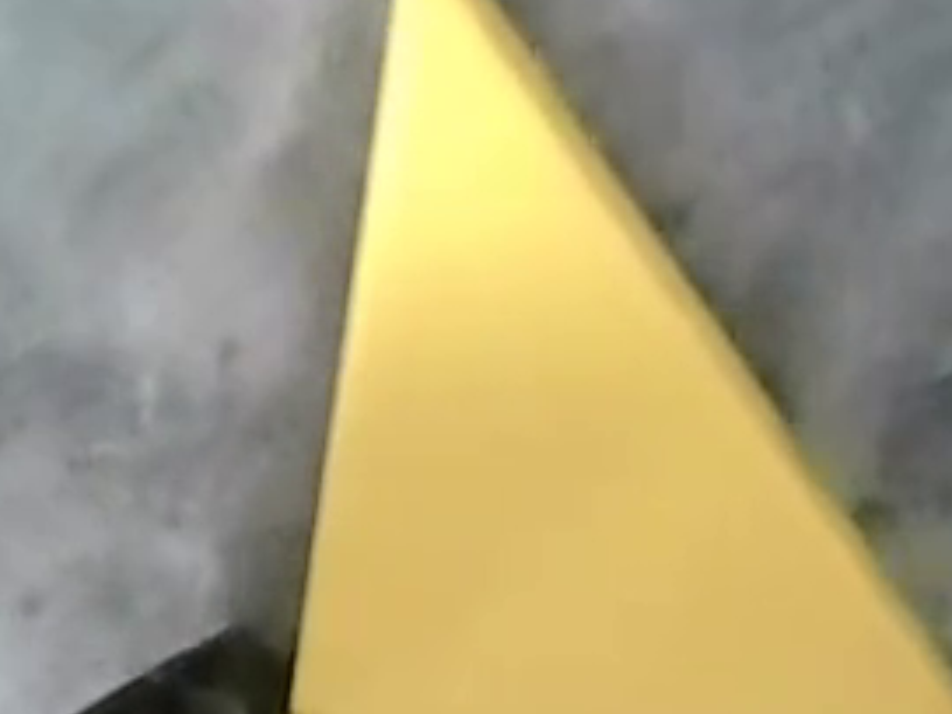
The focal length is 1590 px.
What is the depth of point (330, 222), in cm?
9.9
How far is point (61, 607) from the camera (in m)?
0.115
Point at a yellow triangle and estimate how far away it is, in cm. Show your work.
Pixel: (579, 600)
Opposite edges: (317, 518), (902, 600)
Span in pixels = √((902 - 317)² + (600 - 518)²) = 591 px
Actual span ≈ 3.8 cm
Distance from the camera = focal length × actual span / span in pixels = 1590 × 3.8 / 591 = 10.2 cm
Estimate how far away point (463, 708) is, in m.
0.110
